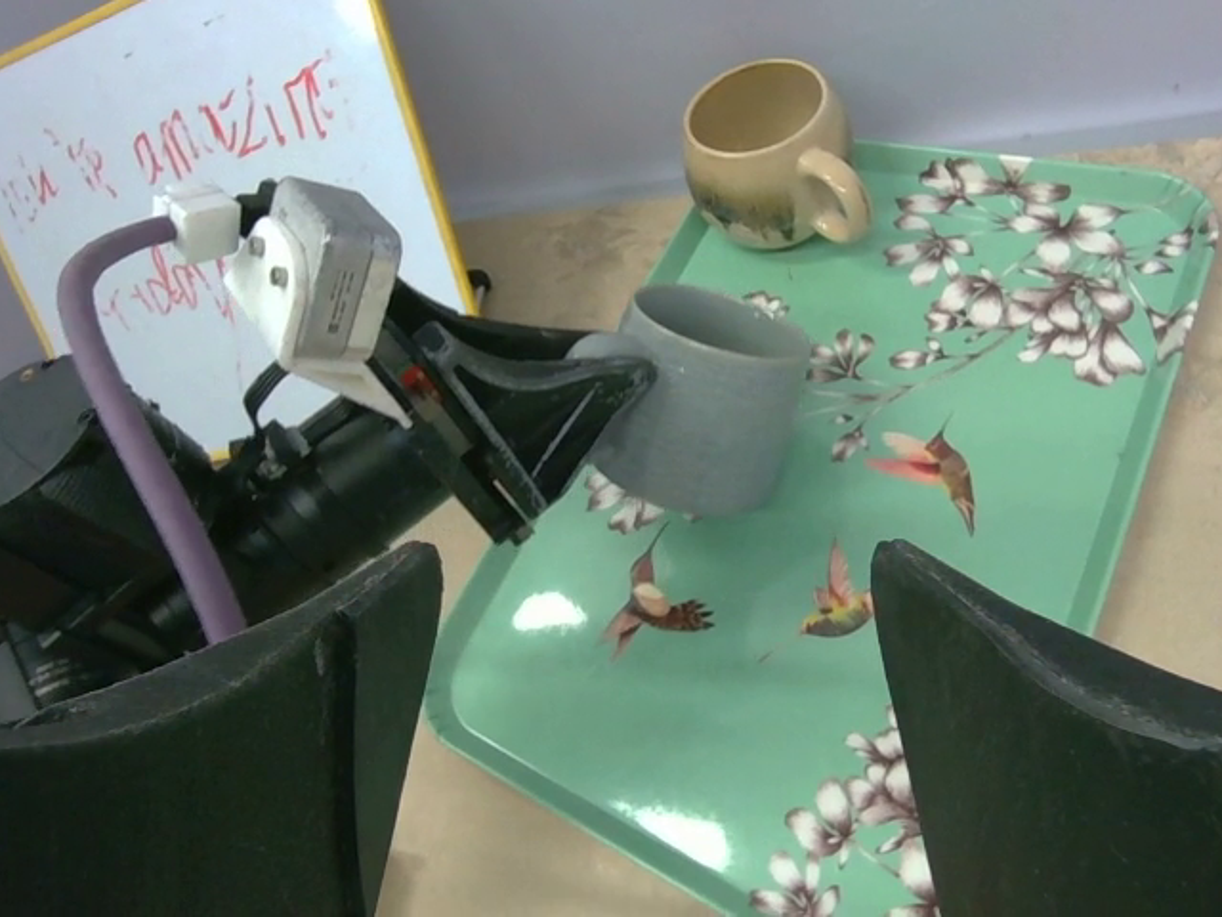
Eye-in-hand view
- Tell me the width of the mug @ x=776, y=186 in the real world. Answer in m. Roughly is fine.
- about 0.10 m
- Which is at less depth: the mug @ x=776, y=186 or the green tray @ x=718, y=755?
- the green tray
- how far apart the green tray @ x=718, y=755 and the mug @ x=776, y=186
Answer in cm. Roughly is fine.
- about 31 cm
